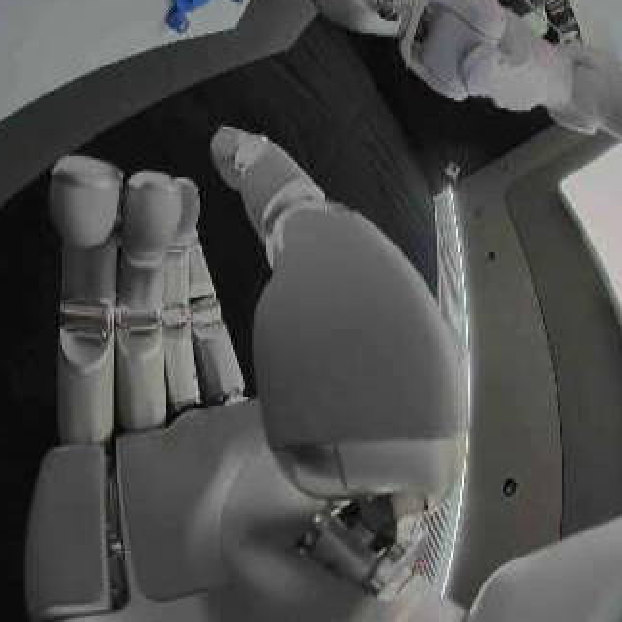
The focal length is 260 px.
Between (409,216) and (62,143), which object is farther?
(409,216)

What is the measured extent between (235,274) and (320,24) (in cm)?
192.3

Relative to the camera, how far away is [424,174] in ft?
8.322

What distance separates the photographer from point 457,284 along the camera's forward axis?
1850 millimetres

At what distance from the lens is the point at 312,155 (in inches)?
43.33

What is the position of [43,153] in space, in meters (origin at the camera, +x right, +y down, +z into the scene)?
(-0.271, -0.121, 0.145)

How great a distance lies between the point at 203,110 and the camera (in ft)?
2.292

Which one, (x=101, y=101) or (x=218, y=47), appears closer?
(x=101, y=101)

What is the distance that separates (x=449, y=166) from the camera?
2349 mm

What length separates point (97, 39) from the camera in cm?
10.7

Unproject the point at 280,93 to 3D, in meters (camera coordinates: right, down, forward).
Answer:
(-0.107, -0.787, 0.999)

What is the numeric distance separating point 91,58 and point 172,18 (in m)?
0.089

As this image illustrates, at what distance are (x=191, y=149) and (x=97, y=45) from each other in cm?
62.5

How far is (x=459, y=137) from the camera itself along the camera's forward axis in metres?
2.162

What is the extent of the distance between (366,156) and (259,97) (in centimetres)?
84.9

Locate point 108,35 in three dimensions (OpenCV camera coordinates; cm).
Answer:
(-15.9, -18.1, 11.5)

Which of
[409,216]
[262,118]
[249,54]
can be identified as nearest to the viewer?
[249,54]

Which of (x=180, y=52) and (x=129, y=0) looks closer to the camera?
(x=129, y=0)

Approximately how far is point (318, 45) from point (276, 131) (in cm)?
100.1

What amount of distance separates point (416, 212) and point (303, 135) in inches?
51.90

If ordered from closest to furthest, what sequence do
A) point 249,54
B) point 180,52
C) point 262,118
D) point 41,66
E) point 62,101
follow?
point 41,66 → point 62,101 → point 180,52 → point 249,54 → point 262,118

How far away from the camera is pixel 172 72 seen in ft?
0.841

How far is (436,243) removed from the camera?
7.395 feet
